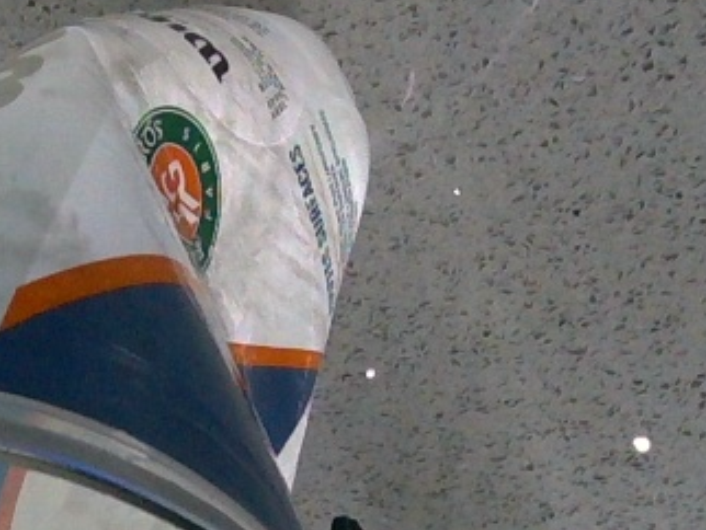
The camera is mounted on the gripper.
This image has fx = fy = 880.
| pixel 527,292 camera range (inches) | 11.1 |
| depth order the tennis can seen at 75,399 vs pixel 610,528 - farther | pixel 610,528 |
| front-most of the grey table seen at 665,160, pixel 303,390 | pixel 303,390 |
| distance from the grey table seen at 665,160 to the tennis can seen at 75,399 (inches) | 8.6 |
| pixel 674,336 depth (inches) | 10.9 |
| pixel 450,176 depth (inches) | 10.7 |
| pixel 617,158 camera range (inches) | 10.2 |
